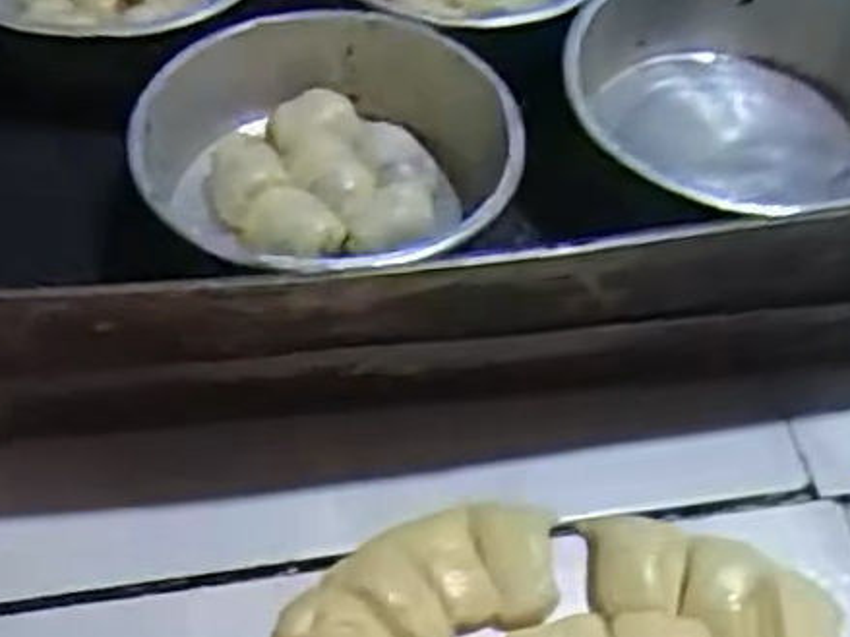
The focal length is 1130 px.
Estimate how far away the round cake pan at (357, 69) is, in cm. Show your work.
Edge pixels: (124, 146), (525, 131)
Physical size: about 16.7 cm
Apparent size = sqrt((525 - 124)^2 + (146 - 131)^2) = 401 px
Distance = focal length * physical size / apparent size = 1130 * 16.7 / 401 = 47.1 cm
